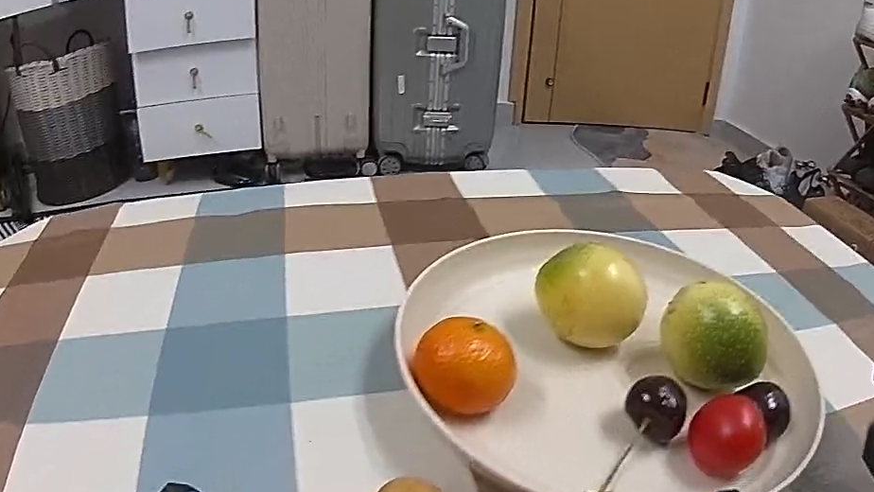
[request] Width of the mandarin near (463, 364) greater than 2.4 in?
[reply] Nope.
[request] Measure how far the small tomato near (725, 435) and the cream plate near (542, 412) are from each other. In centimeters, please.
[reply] About 8.8 cm.
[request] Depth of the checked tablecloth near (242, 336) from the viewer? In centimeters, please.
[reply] About 31.5 cm.
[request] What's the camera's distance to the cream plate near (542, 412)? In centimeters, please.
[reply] About 27.7 cm.
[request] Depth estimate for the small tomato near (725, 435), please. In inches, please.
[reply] About 9.1 in.
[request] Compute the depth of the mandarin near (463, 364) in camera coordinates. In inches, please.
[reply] About 9.8 in.
